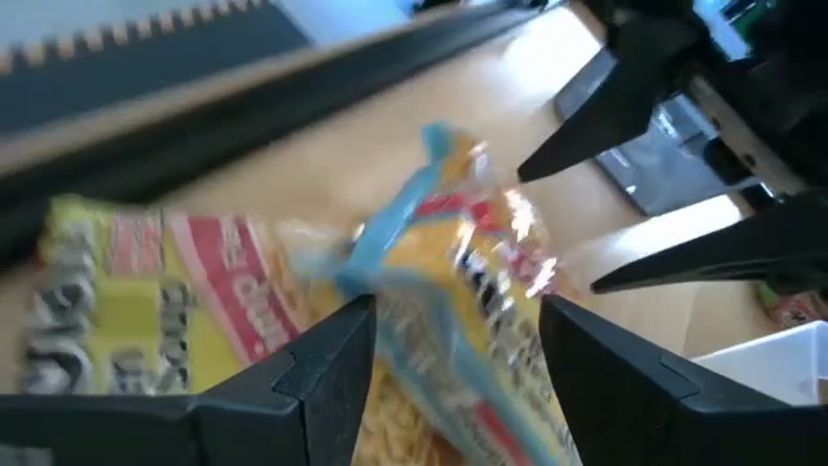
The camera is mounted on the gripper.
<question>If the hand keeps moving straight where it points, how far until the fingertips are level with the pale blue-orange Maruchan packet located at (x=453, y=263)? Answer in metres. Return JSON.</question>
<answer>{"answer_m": 0.008}</answer>
